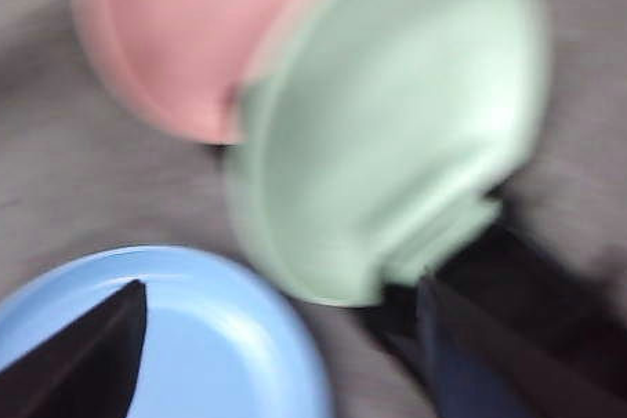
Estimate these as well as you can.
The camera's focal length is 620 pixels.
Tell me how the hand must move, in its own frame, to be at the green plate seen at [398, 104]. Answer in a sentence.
The gripper should go 0.065 metres to the right, 0.031 metres down and 0.232 metres forward.
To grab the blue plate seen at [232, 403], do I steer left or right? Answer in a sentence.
Compared with the jaws, the blue plate seen at [232, 403] is off to the left.
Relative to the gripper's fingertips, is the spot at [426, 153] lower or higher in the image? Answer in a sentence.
The spot at [426, 153] is higher in the image.
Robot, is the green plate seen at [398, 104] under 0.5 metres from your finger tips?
Yes.
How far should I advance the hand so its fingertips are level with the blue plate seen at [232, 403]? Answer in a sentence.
In the pointing direction, the distance still to close between the jaws and the blue plate seen at [232, 403] is 0.163 metres.
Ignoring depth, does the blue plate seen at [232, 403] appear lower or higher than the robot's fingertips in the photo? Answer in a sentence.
The blue plate seen at [232, 403] is lower in the photo.
